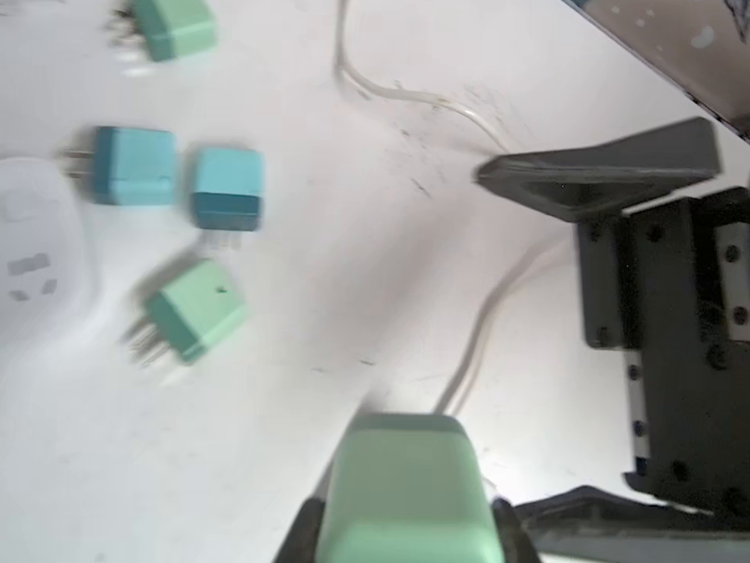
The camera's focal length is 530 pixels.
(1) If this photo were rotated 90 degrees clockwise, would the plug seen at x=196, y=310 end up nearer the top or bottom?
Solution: top
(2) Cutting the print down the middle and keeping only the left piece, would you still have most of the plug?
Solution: yes
